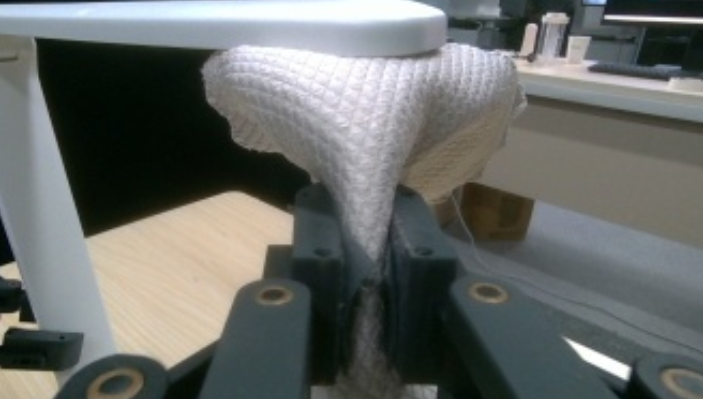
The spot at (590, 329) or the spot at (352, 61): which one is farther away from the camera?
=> the spot at (590, 329)
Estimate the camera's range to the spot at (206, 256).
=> approximately 59 cm
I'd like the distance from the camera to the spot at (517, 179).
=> approximately 168 cm
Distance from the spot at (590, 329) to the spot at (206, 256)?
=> approximately 141 cm
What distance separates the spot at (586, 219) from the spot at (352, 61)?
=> approximately 251 cm
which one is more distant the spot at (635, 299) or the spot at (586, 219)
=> the spot at (586, 219)
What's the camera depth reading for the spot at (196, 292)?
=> approximately 52 cm
